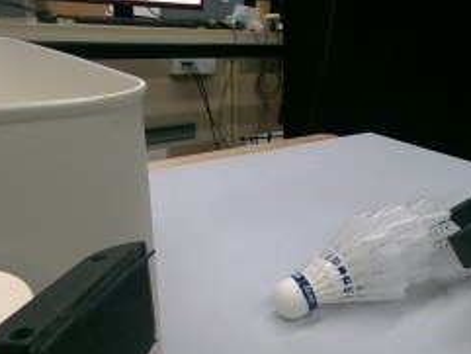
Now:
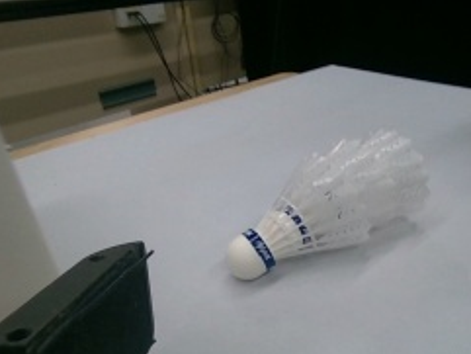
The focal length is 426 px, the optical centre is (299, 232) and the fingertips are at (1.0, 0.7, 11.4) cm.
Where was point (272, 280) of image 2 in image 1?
[313, 322]
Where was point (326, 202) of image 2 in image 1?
[371, 257]
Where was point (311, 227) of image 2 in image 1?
[354, 279]
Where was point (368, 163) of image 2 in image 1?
[410, 227]
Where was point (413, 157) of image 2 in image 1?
[450, 227]
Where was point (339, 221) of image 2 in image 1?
[379, 277]
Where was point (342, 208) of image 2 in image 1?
[385, 265]
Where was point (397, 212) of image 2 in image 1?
[431, 275]
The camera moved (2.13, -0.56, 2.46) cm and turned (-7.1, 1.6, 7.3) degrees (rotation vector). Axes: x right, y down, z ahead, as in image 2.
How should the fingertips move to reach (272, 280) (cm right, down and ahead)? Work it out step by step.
Match in image 1: (313, 322)
Lens distortion: small
Without the rotation = (313, 322) rotated by (7.1, -1.6, -7.3) degrees = (309, 266)
Disparity in x = 309 − 272 = 37 px
Pixels from centre = 309 − 299 = 10 px
Depth = (focal length × move right − pixels from centre × move ahead) ÷ disparity = (426 × 2.13 − 10 × 2.46) ÷ 37 = (907.38 − 24.6) ÷ 37 = 882.78 ÷ 37 = 23.9 cm
Right of the camera = (x − centre x) × depth ÷ focal length = (272 − 299) × 23.9 ÷ 426 = -1.5 cm
Down from the camera = (y − centre y) × depth ÷ focal length = (280 − 232) × 23.9 ÷ 426 = 2.7 cm
From the fingertips = (right, down, depth) − fingertips = (-1.5, 2.7, 23.9) − (1.0, 0.7, 11.4) = (-2.5, 2.0, 12.5) cm
Would the fingertips close on that exact spot? no
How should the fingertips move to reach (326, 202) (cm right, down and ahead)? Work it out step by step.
Match in image 1: (371, 257)
Lens distortion: small
Without the rotation = (371, 257) rotated by (7.1, -1.6, -7.3) degrees = (358, 196)
Disparity in x = 358 − 326 = 32 px
Pixels from centre = 358 − 299 = 59 px
Depth = (focal length × move right − pixels from centre × move ahead) ÷ disparity = (426 × 2.13 − 59 × 2.46) ÷ 32 = (907.38 − 145.14) ÷ 32 = 762.24 ÷ 32 = 23.8 cm
Right of the camera = (x − centre x) × depth ÷ focal length = (326 − 299) × 23.8 ÷ 426 = 1.5 cm
Down from the camera = (y − centre y) × depth ÷ focal length = (202 − 232) × 23.8 ÷ 426 = -1.7 cm
From the fingertips = (right, down, depth) − fingertips = (1.5, -1.7, 23.8) − (1.0, 0.7, 11.4) = (0.5, -2.4, 12.4) cm
Would the fingertips close on that exact spot? no
